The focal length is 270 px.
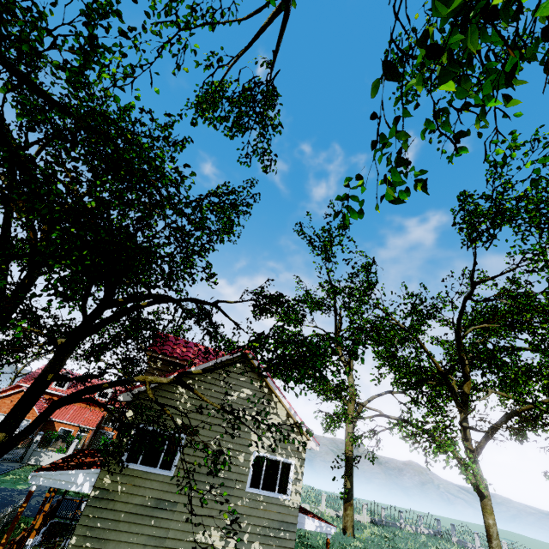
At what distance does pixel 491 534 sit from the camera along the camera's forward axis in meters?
15.4

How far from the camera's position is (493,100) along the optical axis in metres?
3.24

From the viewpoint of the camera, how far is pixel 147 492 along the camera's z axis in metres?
10.1

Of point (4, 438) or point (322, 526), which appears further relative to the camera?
point (322, 526)

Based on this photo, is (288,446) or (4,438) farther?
(288,446)

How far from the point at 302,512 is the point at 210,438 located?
6.60m

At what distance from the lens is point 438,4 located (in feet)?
8.21

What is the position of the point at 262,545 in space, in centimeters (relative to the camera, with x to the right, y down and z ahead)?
(-45, 1051, 1066)

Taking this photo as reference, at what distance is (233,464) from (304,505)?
3016 cm

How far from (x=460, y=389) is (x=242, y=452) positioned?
21.9 metres

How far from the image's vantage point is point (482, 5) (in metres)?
2.90

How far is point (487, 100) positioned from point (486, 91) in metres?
0.36

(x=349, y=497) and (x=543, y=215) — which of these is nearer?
(x=543, y=215)

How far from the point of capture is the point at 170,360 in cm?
1264

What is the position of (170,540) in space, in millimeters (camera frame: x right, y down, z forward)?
(-3702, 9461, 9750)

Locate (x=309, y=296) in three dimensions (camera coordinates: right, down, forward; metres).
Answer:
(4.70, 2.96, 37.16)

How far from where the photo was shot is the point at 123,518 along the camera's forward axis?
9555 mm

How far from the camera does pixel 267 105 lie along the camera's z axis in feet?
63.7

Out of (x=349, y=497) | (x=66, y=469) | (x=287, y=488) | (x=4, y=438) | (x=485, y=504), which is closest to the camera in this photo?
(x=4, y=438)

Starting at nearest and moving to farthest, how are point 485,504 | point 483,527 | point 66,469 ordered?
point 66,469 → point 485,504 → point 483,527

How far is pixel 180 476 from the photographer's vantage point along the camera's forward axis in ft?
34.9

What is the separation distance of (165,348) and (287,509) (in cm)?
859

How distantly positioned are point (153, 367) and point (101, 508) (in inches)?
191
